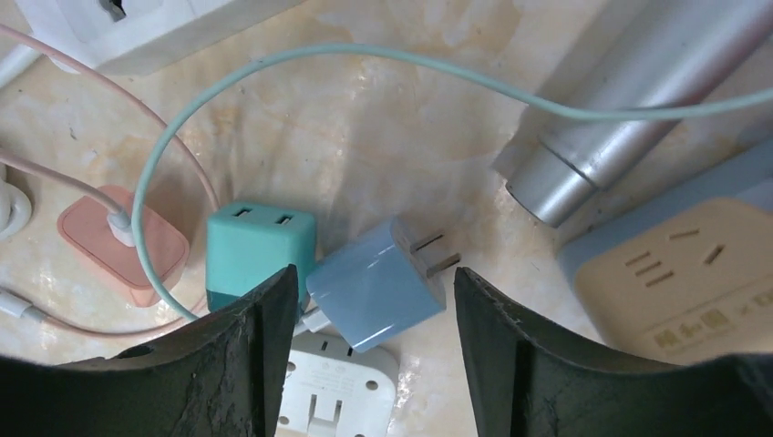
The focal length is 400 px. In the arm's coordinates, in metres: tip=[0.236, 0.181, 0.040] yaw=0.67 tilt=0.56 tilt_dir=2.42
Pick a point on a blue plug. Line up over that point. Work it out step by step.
Blue plug: at (366, 296)
Where the gripper would land: (376, 273)
Gap right in the picture ≈ -0.004 m
Gap up in the picture ≈ -0.010 m
Picture right, in the arm's axes = (cos(yaw), sin(yaw)) = (cos(0.67), sin(0.67)) = (0.784, 0.621)
Picture up, in the arm's axes = (-sin(yaw), cos(yaw)) = (-0.621, 0.784)
Move = gap right · picture right + gap up · picture up = -0.004 · (0.784, 0.621) + (-0.010) · (-0.621, 0.784) = (0.003, -0.010) m
New position = tip + move = (0.236, 0.181) + (0.003, -0.010) = (0.239, 0.171) m
Length of the move = √(0.003² + (-0.010)²) = 0.010 m
Lined up before moving (within 0.02 m)? 0.010 < 0.02, so yes
